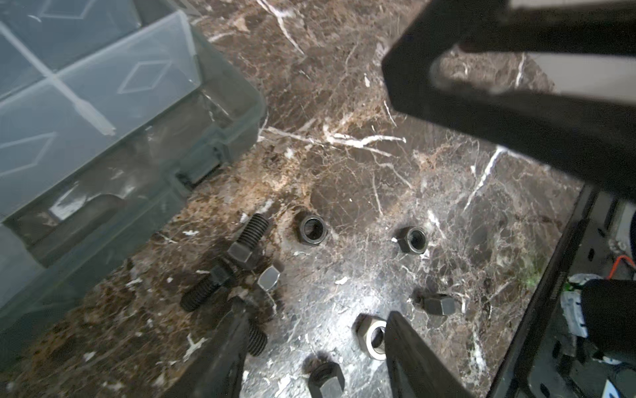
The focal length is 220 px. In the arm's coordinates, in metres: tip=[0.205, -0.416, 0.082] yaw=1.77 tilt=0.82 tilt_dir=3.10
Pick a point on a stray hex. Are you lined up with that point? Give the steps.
Stray hex: at (439, 305)
Going straight down, the gripper lands at: (291, 305)
Offset right in the image ≈ 0.109 m
Offset up in the image ≈ -0.002 m
Image right, in the arm's axes = (cos(yaw), sin(yaw)) = (cos(1.77), sin(1.77)) = (-0.198, 0.980)
Image up, in the arm's axes = (-sin(yaw), cos(yaw)) = (-0.980, -0.198)
Move = offset right × image right + offset up × image up = 0.109 × (-0.198, 0.980) + (-0.002) × (-0.980, -0.198) = (-0.020, 0.107) m
New position = tip + move = (0.205, -0.416) + (-0.020, 0.107) = (0.185, -0.309) m
Distance to move = √((-0.020)² + 0.107²) = 0.109 m
Lined up (within 0.02 m)? 0.109 ≥ 0.02, so no
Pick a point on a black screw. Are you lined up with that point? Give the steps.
Black screw: at (256, 339)
Going straight down, the gripper lands at: (291, 305)
Offset right in the image ≈ -0.023 m
Offset up in the image ≈ -0.016 m
Image right, in the arm's axes = (cos(yaw), sin(yaw)) = (cos(1.77), sin(1.77)) = (-0.198, 0.980)
Image up, in the arm's axes = (-sin(yaw), cos(yaw)) = (-0.980, -0.198)
Move = offset right × image right + offset up × image up = -0.023 × (-0.198, 0.980) + (-0.016) × (-0.980, -0.198) = (0.020, -0.019) m
New position = tip + move = (0.205, -0.416) + (0.020, -0.019) = (0.225, -0.435) m
Distance to move = √(0.020² + (-0.019)²) = 0.028 m
Lined up (within 0.02 m)? 0.028 ≥ 0.02, so no
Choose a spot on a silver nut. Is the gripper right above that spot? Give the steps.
Silver nut: at (373, 339)
Going straight down, the gripper lands at: (291, 305)
Offset right in the image ≈ 0.062 m
Offset up in the image ≈ -0.023 m
Image right, in the arm's axes = (cos(yaw), sin(yaw)) = (cos(1.77), sin(1.77)) = (-0.198, 0.980)
Image up, in the arm's axes = (-sin(yaw), cos(yaw)) = (-0.980, -0.198)
Move = offset right × image right + offset up × image up = 0.062 × (-0.198, 0.980) + (-0.023) × (-0.980, -0.198) = (0.010, 0.065) m
New position = tip + move = (0.205, -0.416) + (0.010, 0.065) = (0.215, -0.351) m
Distance to move = √(0.010² + 0.065²) = 0.066 m
Lined up (within 0.02 m)? 0.066 ≥ 0.02, so no
